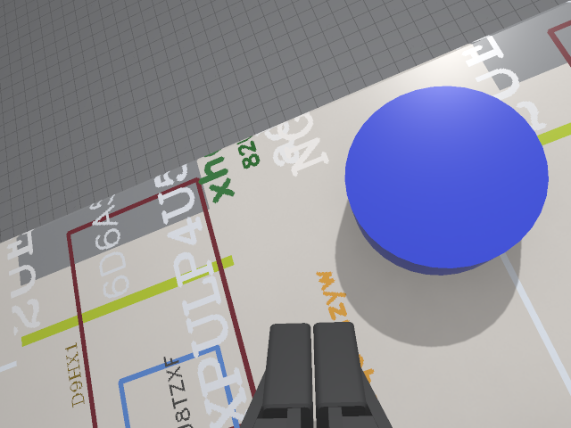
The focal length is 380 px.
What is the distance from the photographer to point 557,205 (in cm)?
11.2

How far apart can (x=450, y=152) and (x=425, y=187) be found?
0.01m

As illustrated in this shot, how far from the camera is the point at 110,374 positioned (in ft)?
0.45

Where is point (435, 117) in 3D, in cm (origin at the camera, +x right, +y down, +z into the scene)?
(4.4, -2.8, 10.8)

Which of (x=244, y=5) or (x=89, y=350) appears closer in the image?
(x=89, y=350)

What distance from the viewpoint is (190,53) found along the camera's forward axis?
1.05 meters

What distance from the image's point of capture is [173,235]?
0.474ft

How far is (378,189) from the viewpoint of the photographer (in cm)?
10.8

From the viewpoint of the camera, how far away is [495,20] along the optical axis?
2.756 ft

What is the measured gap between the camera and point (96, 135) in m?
1.06

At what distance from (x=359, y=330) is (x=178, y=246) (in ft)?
0.23

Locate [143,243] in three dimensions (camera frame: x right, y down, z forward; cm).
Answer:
(-5.3, 1.1, 14.7)

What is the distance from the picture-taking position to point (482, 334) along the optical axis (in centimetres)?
10.9

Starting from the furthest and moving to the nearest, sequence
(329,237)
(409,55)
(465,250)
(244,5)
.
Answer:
(244,5)
(409,55)
(329,237)
(465,250)

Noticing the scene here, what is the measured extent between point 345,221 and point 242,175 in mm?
43

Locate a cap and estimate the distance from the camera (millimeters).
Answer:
(445,179), 103 millimeters

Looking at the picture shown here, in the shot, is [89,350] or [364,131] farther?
[89,350]

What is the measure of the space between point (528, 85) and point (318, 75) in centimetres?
85.4
